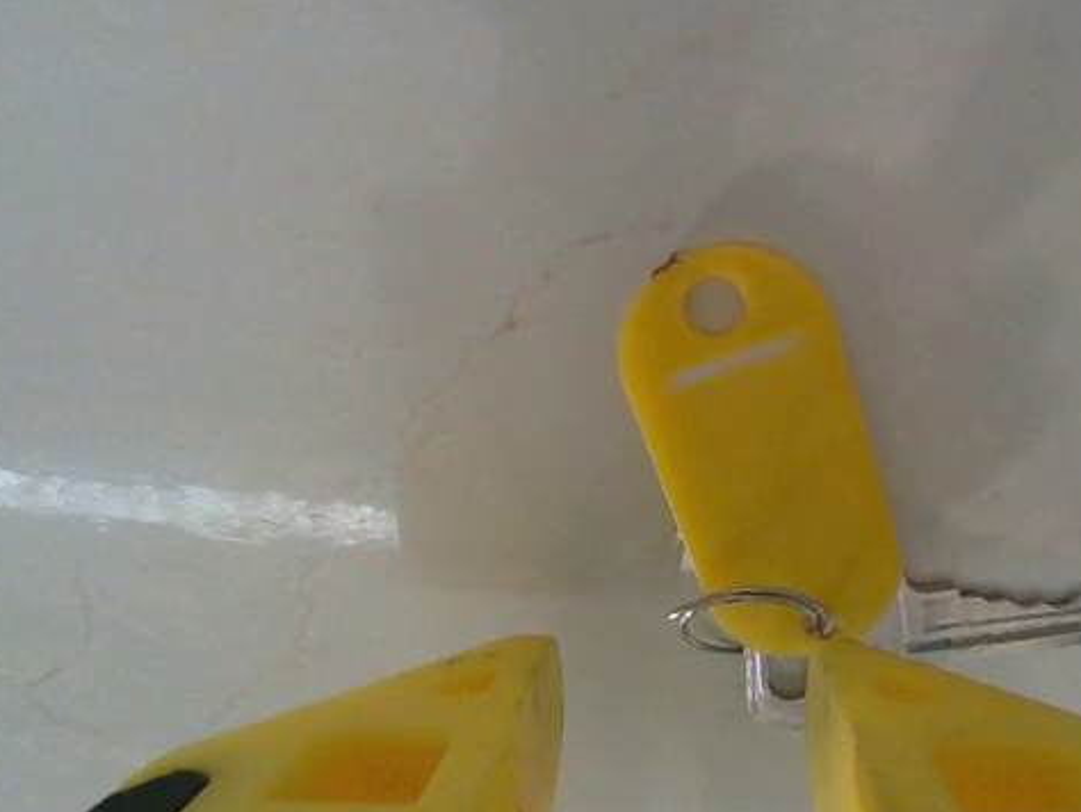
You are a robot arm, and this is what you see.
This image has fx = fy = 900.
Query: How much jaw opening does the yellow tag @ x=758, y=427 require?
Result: 2.2 cm
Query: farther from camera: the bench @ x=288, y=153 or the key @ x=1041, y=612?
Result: The key
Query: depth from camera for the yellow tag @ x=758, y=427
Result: 9.2 cm
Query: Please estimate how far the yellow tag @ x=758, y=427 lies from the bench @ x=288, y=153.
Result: 5.2 cm
